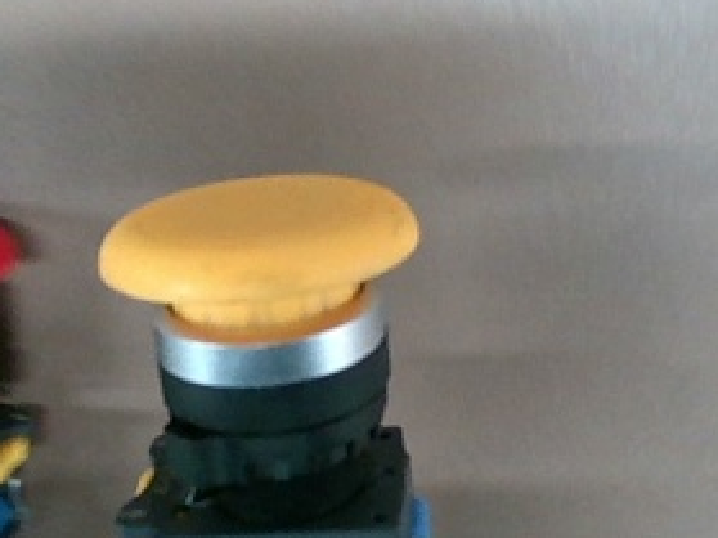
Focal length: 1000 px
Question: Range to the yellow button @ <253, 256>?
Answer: 12.2 centimeters

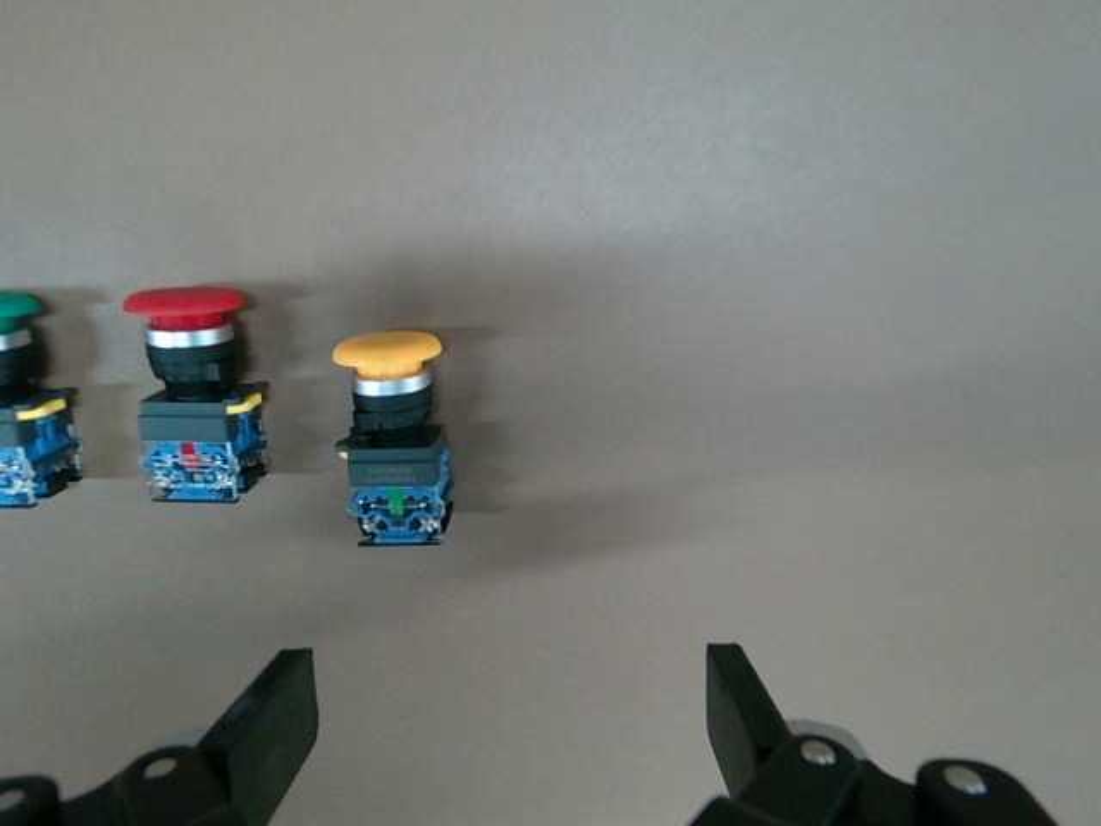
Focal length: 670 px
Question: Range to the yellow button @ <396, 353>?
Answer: 23.8 centimeters

